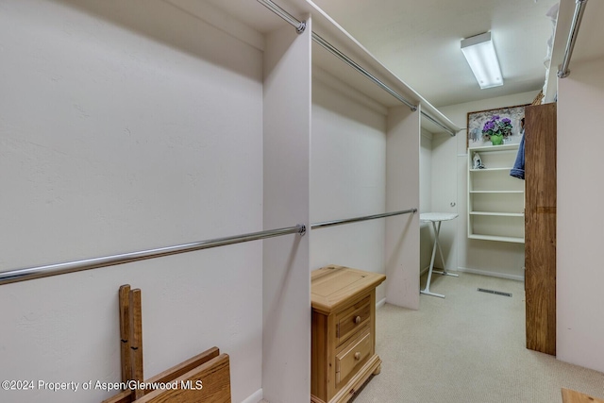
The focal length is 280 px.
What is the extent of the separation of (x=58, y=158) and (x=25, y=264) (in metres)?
0.35

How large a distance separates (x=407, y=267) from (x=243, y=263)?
2.05 meters

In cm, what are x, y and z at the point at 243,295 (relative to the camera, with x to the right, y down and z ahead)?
(-32, 52, 152)

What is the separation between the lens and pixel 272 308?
1.58m

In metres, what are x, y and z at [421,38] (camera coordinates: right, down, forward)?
(1.03, -1.41, 2.40)

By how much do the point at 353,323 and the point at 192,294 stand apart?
974 mm

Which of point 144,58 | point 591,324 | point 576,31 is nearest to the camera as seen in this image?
point 144,58

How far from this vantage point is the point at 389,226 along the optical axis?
307 cm

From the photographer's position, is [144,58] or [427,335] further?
[427,335]

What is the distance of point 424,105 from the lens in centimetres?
295

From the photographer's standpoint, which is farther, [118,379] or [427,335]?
[427,335]

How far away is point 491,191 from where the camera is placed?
387 centimetres

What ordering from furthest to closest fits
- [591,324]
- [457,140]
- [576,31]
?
[457,140] > [591,324] > [576,31]

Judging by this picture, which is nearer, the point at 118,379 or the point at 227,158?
the point at 118,379

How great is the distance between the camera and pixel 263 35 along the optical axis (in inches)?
62.4

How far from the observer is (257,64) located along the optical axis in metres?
1.59

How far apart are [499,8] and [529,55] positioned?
102 cm

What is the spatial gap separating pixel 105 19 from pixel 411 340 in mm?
2767

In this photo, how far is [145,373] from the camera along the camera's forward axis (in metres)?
1.14

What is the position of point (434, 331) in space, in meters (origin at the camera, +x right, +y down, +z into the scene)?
(1.17, 1.15, 2.45)

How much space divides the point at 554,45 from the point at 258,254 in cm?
226

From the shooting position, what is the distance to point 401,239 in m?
2.99

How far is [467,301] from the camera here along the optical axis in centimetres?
312
